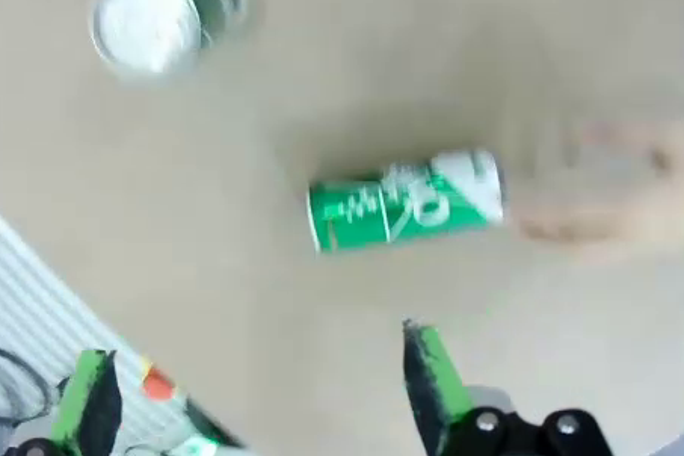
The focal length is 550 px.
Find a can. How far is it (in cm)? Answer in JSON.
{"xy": [447, 194], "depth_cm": 34.0}
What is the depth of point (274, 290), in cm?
44.9
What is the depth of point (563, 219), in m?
0.382
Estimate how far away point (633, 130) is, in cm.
34.2
